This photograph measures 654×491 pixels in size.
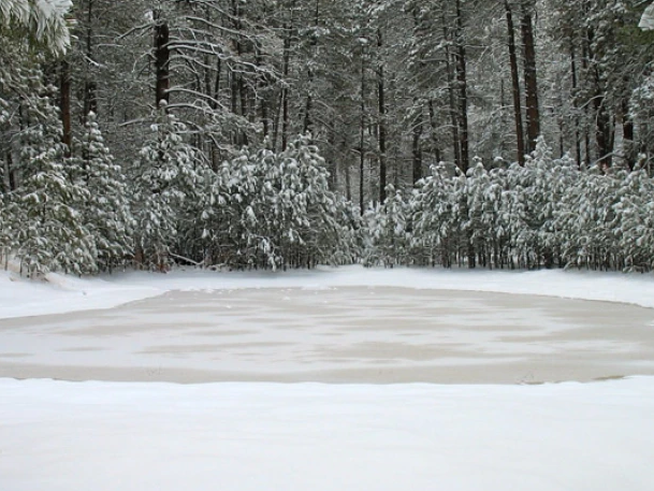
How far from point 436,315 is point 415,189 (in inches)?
447

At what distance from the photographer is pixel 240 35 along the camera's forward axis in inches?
847

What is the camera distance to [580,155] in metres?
36.7

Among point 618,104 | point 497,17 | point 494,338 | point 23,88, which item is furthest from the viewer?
point 497,17

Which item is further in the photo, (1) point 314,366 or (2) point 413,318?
(2) point 413,318

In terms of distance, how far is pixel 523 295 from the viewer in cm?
1318

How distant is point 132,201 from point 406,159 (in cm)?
2046

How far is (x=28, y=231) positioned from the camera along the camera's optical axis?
14.3 metres

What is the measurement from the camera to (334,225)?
2008cm

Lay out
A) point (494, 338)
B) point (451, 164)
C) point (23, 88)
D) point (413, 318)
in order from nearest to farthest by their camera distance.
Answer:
point (494, 338)
point (413, 318)
point (23, 88)
point (451, 164)

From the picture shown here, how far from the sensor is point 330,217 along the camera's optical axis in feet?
65.9

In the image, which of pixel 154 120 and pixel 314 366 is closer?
pixel 314 366

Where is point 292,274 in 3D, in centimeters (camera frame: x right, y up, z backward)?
(-92, -80, -1964)

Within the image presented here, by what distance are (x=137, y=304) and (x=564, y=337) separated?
751 cm

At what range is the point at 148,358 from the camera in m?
6.74

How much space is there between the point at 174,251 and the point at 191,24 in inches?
327

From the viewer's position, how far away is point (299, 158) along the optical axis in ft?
67.1

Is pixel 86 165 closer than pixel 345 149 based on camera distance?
Yes

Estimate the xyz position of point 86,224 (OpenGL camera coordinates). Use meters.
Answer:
(-5.63, 0.50, -17.14)

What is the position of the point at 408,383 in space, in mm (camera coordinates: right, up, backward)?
(600, -1003, -5192)

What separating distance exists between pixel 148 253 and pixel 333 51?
14.2 m

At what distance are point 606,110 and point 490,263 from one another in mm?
6232

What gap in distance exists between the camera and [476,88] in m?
31.0
